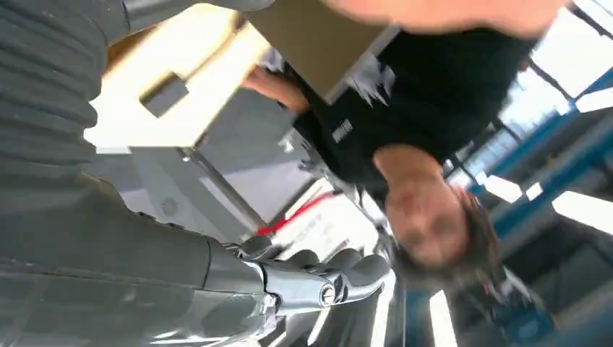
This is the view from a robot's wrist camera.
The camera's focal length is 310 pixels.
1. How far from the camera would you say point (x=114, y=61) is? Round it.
about 39 cm
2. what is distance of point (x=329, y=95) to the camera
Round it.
about 32 cm
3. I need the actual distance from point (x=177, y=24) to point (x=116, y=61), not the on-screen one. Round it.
about 9 cm
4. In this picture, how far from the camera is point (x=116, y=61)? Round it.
about 39 cm
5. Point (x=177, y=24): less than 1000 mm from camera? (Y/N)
Y
